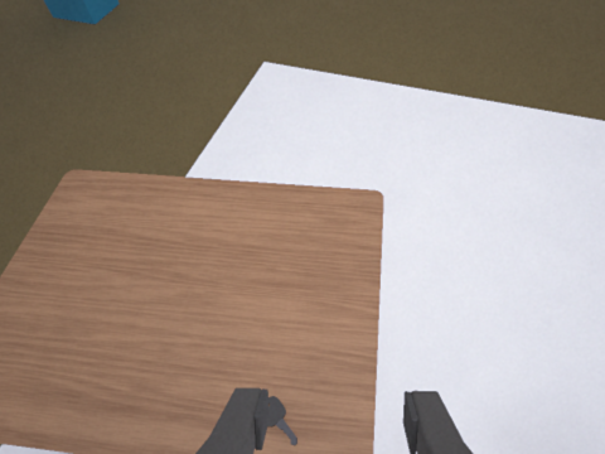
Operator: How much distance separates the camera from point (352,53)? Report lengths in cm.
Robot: 165.8 cm
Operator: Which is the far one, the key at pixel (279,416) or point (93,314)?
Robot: Point (93,314)
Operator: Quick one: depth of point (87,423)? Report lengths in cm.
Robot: 34.5 cm
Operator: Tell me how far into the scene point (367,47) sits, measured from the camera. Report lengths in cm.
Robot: 167.7 cm
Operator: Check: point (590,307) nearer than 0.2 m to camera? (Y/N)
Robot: N
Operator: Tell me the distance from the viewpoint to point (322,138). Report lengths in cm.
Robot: 51.9 cm
